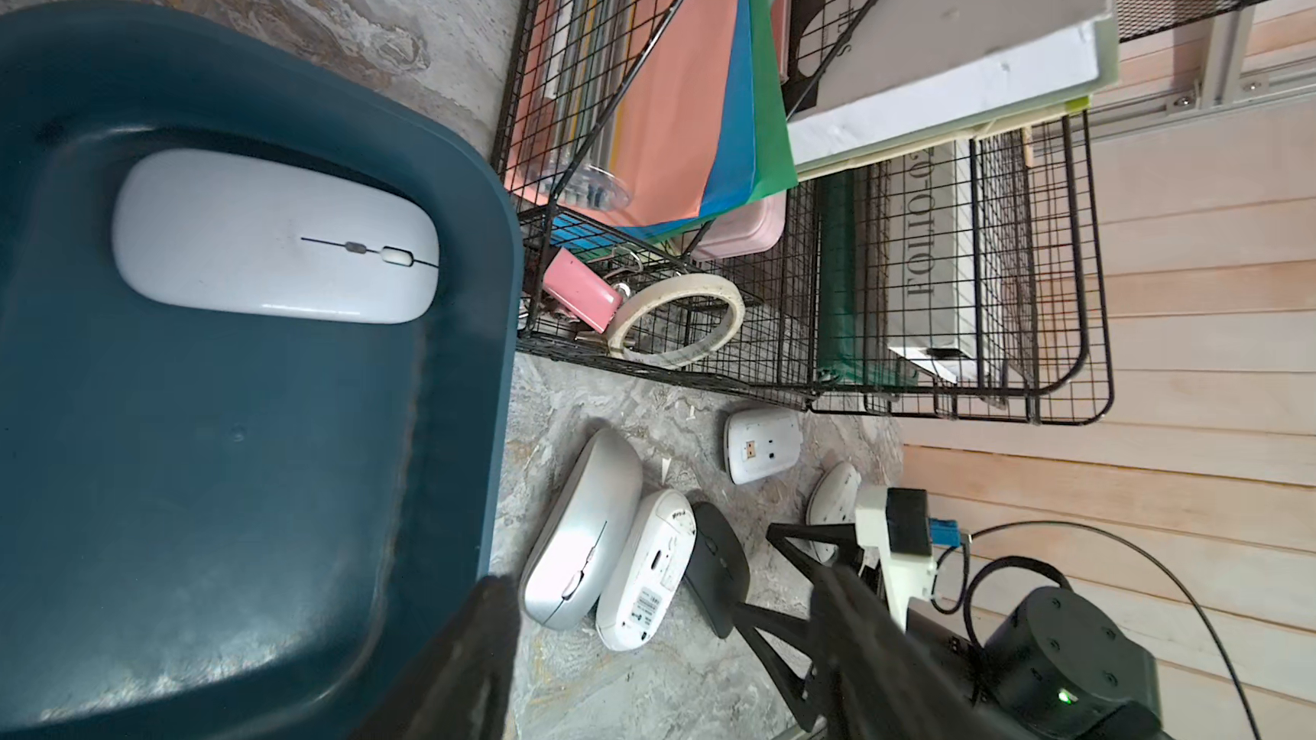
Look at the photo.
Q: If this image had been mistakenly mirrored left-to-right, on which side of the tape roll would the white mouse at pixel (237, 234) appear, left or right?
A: right
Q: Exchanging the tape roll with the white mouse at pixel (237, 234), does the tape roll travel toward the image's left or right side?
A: left
